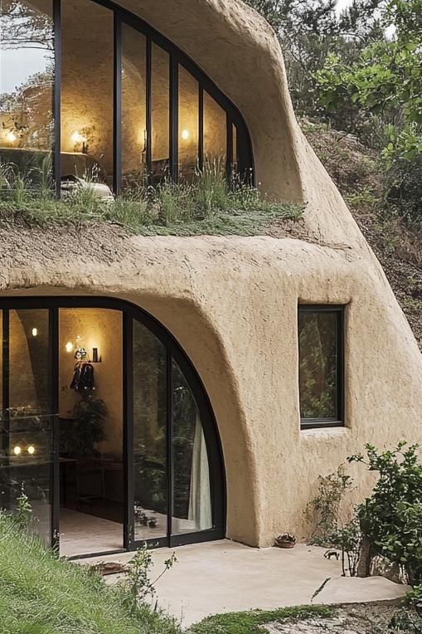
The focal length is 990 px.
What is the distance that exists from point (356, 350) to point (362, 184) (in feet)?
26.5

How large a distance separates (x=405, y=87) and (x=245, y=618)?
4.61m

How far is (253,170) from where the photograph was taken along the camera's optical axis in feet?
43.8

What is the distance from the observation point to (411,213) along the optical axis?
1972 cm

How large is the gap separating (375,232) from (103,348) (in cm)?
862

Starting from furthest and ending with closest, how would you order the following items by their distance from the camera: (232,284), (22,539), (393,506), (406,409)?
(406,409), (232,284), (393,506), (22,539)

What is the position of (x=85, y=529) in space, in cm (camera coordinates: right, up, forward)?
(-148, -250, 1187)

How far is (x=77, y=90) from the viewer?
38.0 ft

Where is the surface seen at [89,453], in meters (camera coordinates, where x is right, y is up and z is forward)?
(-1.48, -1.66, 12.22)

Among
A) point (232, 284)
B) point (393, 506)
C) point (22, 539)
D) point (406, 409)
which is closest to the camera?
point (22, 539)

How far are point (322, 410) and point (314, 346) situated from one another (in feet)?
2.70

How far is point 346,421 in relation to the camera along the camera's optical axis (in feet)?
42.4

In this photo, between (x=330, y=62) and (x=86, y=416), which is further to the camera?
(x=86, y=416)

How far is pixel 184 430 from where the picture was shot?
476 inches

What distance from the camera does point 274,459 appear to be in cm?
1201

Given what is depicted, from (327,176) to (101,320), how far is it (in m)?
4.15

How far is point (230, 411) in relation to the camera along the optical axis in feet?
39.0

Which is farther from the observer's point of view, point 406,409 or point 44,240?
point 406,409

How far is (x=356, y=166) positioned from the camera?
20.8 meters

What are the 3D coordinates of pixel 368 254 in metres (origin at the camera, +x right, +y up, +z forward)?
(2.16, 0.87, 13.63)

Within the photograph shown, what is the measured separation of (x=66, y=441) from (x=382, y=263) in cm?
867

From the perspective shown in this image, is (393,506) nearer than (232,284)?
Yes

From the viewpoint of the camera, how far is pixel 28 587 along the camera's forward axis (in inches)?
231
